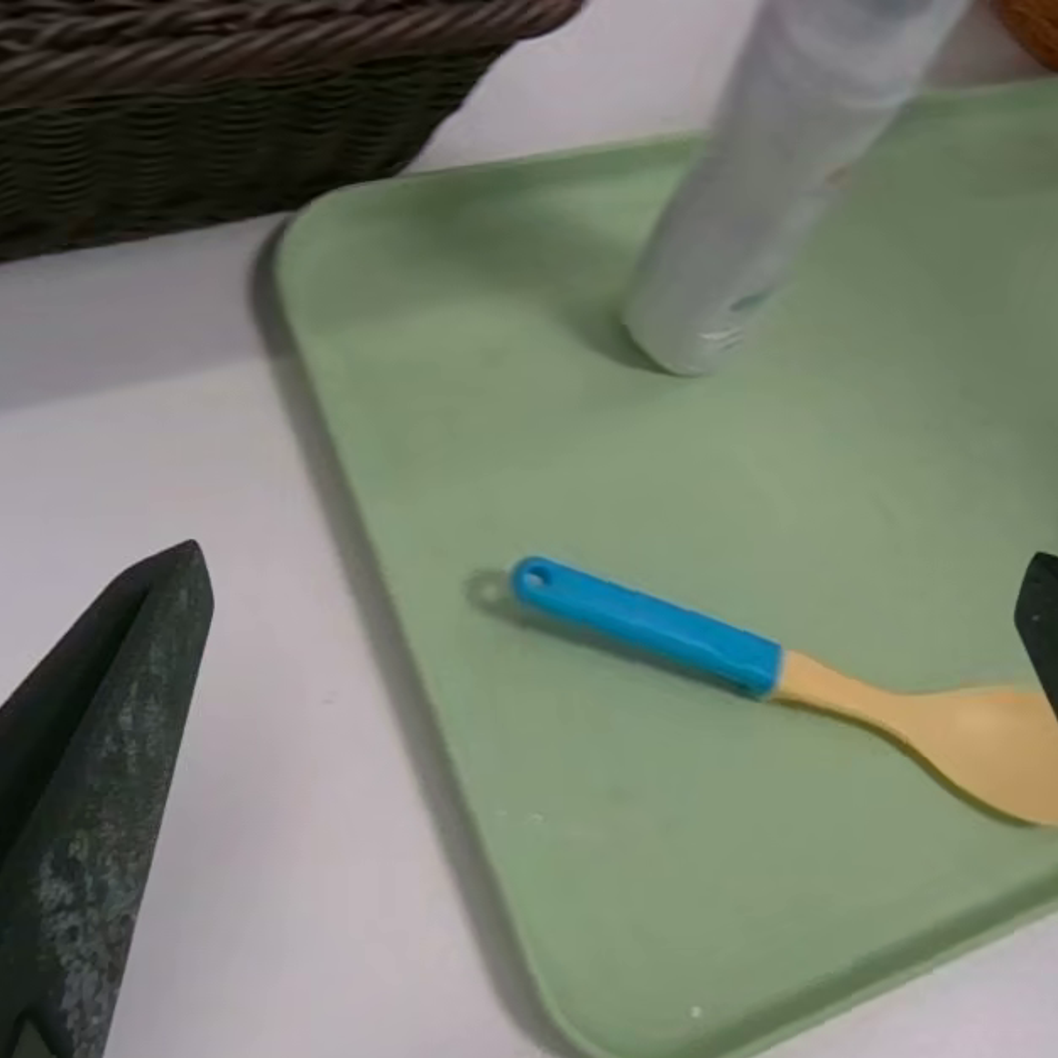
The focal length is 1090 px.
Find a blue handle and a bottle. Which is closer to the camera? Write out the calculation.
Blue handle: pixel (725, 653), depth ~ 29.2 cm
Bottle: pixel (839, 53), depth ~ 23.0 cm
Depths: 23.0 < 29.2
Closer: bottle
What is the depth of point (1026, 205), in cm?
40.4
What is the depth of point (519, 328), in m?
0.338
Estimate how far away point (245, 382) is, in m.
0.315
